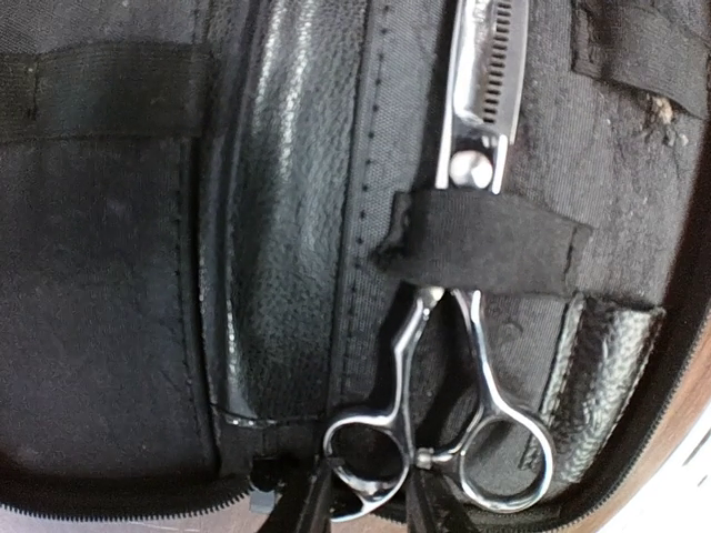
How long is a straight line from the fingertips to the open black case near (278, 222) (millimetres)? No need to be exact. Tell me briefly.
roughly 70 mm
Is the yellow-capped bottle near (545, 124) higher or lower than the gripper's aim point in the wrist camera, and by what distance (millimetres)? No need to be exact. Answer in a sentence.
I can't spot any yellow-capped bottle.
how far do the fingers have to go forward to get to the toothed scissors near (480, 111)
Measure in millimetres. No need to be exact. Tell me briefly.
8 mm along the approach axis.
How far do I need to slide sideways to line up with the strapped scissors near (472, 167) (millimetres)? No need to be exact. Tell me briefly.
Roughly 19 mm to the right.
